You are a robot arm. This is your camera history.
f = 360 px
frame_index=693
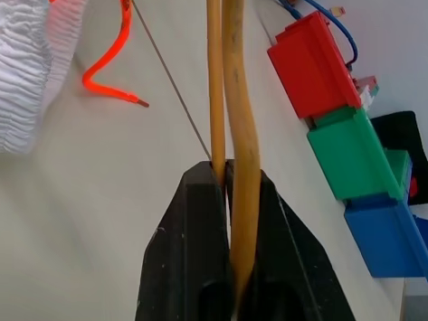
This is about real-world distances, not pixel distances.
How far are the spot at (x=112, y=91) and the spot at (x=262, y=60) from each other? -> 264 mm.
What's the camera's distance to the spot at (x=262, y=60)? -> 434 mm.
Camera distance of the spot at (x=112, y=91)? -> 212 mm.
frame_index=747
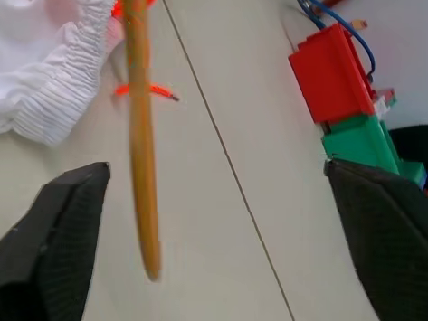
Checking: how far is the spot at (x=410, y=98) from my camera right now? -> 592 mm.
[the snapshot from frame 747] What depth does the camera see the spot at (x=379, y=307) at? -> 81 mm.
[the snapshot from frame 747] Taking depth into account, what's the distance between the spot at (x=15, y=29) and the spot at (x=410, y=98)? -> 593 mm.
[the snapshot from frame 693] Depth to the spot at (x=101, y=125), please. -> 203 mm.
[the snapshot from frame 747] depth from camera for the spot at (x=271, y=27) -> 466 mm.
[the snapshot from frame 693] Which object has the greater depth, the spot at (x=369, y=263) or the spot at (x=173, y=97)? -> The spot at (x=369, y=263).
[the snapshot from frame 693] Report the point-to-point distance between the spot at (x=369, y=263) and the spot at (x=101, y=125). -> 438 mm.
